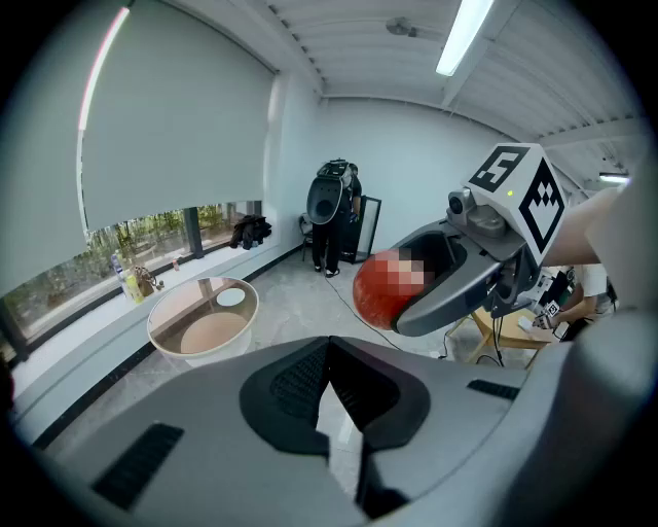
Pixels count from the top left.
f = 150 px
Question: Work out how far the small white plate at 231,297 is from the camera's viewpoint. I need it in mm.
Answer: 759mm

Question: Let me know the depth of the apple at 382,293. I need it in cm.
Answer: 11.9cm

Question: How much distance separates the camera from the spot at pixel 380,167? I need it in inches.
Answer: 84.8in

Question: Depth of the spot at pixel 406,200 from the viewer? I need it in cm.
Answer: 221.4cm

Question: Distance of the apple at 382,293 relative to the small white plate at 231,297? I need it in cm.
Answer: 87.5cm

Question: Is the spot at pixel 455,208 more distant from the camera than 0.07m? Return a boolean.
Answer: True

